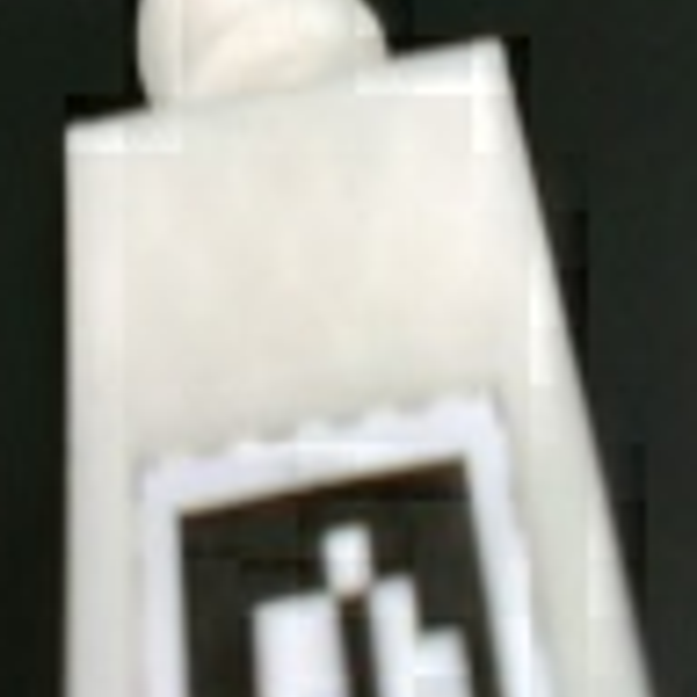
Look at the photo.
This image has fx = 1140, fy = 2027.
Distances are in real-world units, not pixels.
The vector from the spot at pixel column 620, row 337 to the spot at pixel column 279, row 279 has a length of 0.054m.
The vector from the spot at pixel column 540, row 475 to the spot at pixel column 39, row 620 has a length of 0.055m.
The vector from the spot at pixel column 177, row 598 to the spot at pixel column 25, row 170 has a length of 0.068m.
